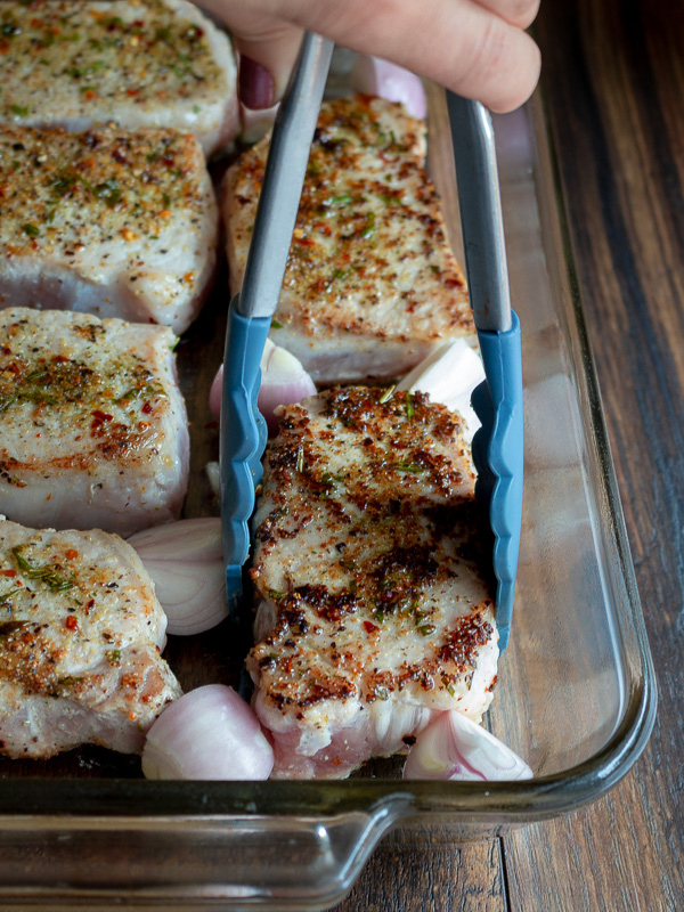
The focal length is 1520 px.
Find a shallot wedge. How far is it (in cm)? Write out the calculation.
Position in the image: (208, 739)
Edge pixels: (145, 742), (265, 737)
Span in pixels = √((265 − 145)² + (742 − 737)²) = 120 px
Real span ≈ 3.3 cm
Depth = focal length × real span / span in pixels = 1520 × 3.3 / 120 = 41.8 cm
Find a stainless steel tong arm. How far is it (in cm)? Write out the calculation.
Position in the image: (285, 178)
Edge pixels: (253, 315), (317, 37)
Span in pixels = √((317 − 253)² + (315 − 37)²) = 285 px
Real span ≈ 7.1 cm
Depth = focal length × real span / span in pixels = 1520 × 7.1 / 285 = 37.9 cm
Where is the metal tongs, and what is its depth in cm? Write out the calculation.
Position in the image: (261, 302)
Edge pixels: (229, 603), (307, 33)
Span in pixels = √((307 − 229)² + (603 − 33)²) = 575 px
Real span ≈ 15.0 cm
Depth = focal length × real span / span in pixels = 1520 × 15.0 / 575 = 39.7 cm
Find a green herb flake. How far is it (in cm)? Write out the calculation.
Position in the image: (42, 572)
Edge pixels: (11, 552), (70, 588)
Span in pixels = √((70 − 11)² + (588 − 552)²) = 69 px
Real span ≈ 2.0 cm
Depth = focal length × real span / span in pixels = 1520 × 2.0 / 69 = 44.1 cm
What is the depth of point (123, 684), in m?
0.428
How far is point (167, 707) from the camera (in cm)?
43.1
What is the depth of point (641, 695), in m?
0.405
